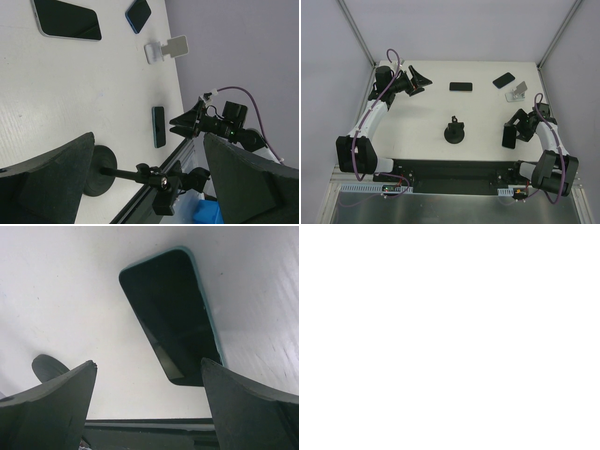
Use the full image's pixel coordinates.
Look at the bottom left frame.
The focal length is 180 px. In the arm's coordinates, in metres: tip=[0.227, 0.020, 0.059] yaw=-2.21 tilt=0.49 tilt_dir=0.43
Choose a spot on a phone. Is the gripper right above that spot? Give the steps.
Phone: pixel (171, 315)
Where the gripper would land: (167, 333)
Error right in the picture ≈ 0.002 m
Error up in the picture ≈ 0.022 m
Picture right, in the arm's axes = (cos(yaw), sin(yaw)) = (cos(-2.21), sin(-2.21)) = (-0.597, -0.803)
Picture up, in the arm's axes = (-sin(yaw), cos(yaw)) = (0.803, -0.597)
Move = error right × picture right + error up × picture up = 0.002 × (-0.597, -0.803) + 0.022 × (0.803, -0.597) = (0.016, -0.015) m
Target = tip + move = (0.227, 0.020) + (0.016, -0.015) = (0.243, 0.005) m
Length of the move = √(0.016² + (-0.015)²) = 0.022 m
Lined up (within 0.02 m)? 0.022 ≥ 0.02, so no
